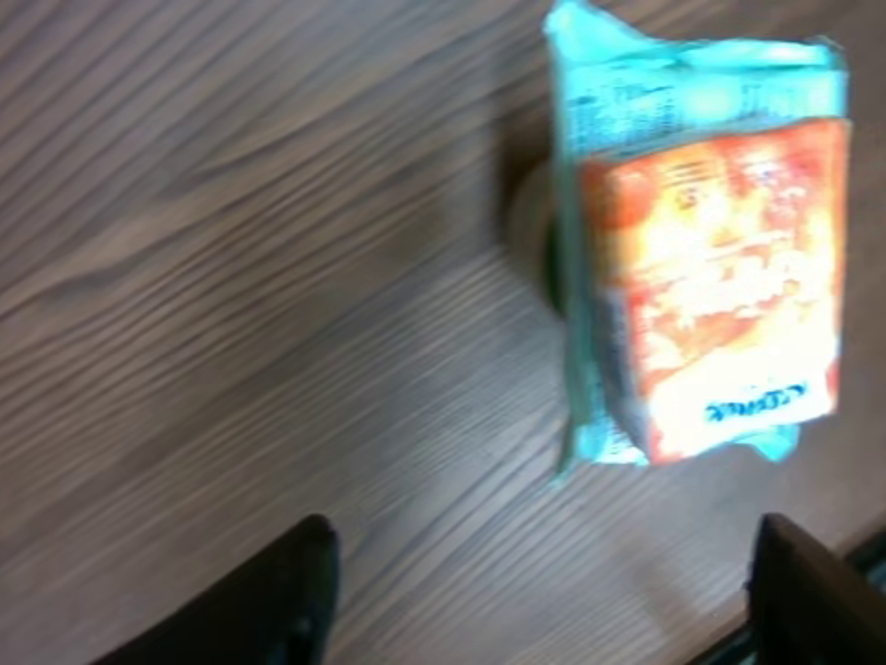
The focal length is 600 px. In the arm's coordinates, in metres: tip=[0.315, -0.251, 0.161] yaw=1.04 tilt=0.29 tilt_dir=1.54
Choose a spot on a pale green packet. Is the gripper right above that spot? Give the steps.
Pale green packet: at (645, 89)
Spot straight below the gripper: (430, 290)
Offset right in the image: about 0.042 m
Offset up in the image: about 0.072 m
Image right, in the arm's axes = (cos(yaw), sin(yaw)) = (cos(1.04), sin(1.04)) = (0.506, 0.862)
Image up, in the arm's axes = (-sin(yaw), cos(yaw)) = (-0.862, 0.506)
Move = offset right * image right + offset up * image up = 0.042 * (0.506, 0.862) + 0.072 * (-0.862, 0.506) = (-0.041, 0.073) m
Goal = tip + move = (0.315, -0.251) + (-0.041, 0.073) = (0.274, -0.178) m
Distance to move = sqrt((-0.041)^2 + 0.073^2) = 0.084 m
Lined up (within 0.02 m)? 0.084 >= 0.02, so no
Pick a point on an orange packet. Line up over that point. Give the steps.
Orange packet: at (718, 211)
Spot straight below the gripper: (430, 290)
Offset right in the image: about 0.050 m
Offset up in the image: about 0.047 m
Image right, in the arm's axes = (cos(yaw), sin(yaw)) = (cos(1.04), sin(1.04)) = (0.506, 0.862)
Image up, in the arm's axes = (-sin(yaw), cos(yaw)) = (-0.862, 0.506)
Move = offset right * image right + offset up * image up = 0.050 * (0.506, 0.862) + 0.047 * (-0.862, 0.506) = (-0.015, 0.067) m
Goal = tip + move = (0.315, -0.251) + (-0.015, 0.067) = (0.300, -0.184) m
Distance to move = sqrt((-0.015)^2 + 0.067^2) = 0.069 m
Lined up before moving (within 0.02 m)? 0.069 >= 0.02, so no
